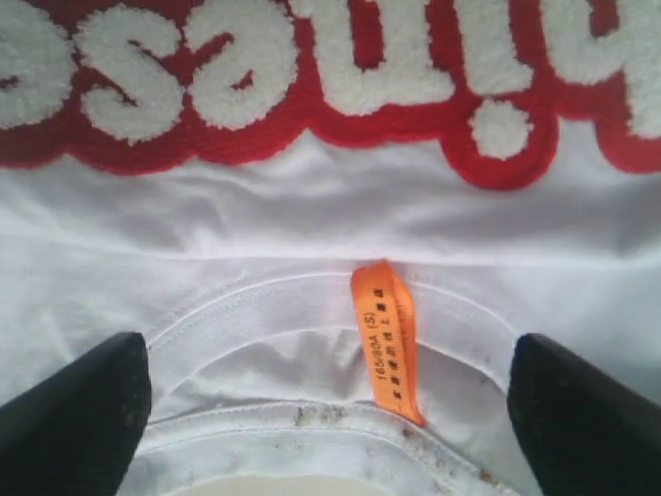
hand lateral shift for the orange tag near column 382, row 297: right by 0.7 in
the orange tag forward separation from the jaw tips along the tool axis: 1.7 in
